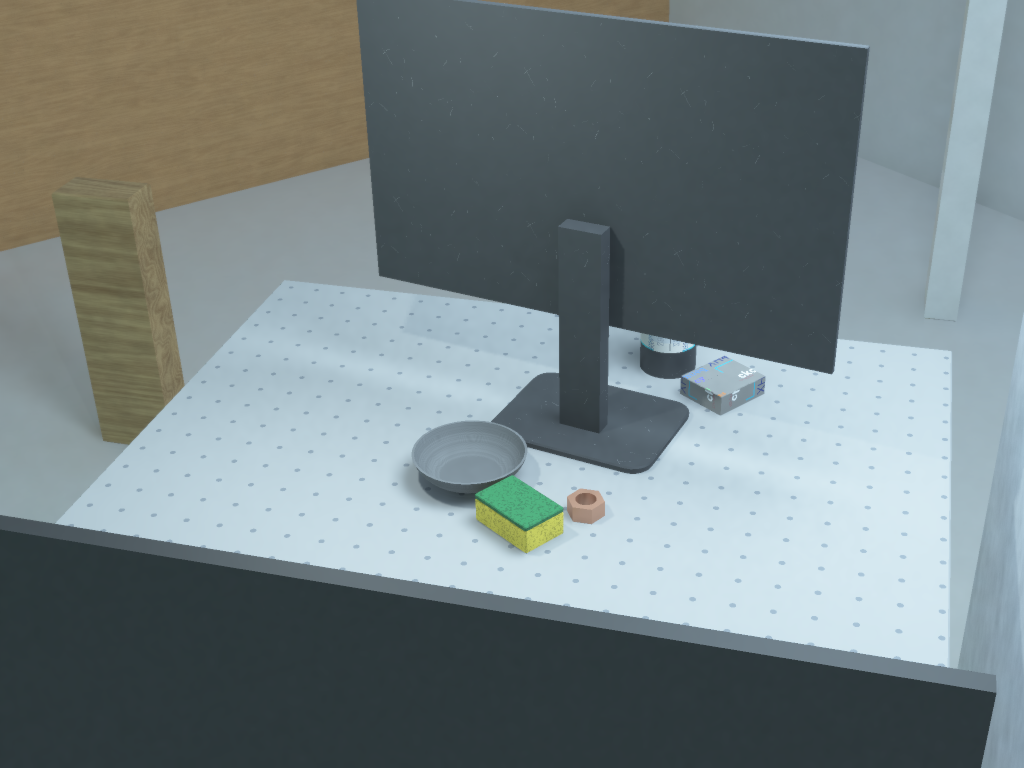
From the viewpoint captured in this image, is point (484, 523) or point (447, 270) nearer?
point (484, 523)

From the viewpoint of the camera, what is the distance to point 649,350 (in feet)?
5.987

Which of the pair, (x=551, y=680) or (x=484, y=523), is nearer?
(x=551, y=680)

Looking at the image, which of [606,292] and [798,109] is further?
[606,292]

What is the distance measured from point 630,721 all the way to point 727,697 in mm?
92

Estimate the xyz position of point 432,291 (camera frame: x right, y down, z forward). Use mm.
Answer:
(-235, -273, 4036)

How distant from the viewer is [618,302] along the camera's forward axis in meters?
1.630

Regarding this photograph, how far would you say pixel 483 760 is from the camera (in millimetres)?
1228

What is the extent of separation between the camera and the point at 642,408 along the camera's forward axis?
175.1cm

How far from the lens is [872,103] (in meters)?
4.744

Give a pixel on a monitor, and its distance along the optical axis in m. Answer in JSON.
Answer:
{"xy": [614, 191], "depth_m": 1.561}

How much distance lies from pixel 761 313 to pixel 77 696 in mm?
832

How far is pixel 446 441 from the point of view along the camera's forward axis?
167.8cm

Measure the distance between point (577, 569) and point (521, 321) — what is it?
58.1 centimetres

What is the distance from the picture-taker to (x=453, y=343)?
6.342ft

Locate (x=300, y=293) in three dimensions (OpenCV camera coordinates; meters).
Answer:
(-0.322, -0.138, 2.081)

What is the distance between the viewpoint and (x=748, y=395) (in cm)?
177.1

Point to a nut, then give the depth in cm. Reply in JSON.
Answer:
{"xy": [585, 506], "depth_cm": 155.2}

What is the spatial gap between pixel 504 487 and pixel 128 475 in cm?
47.1
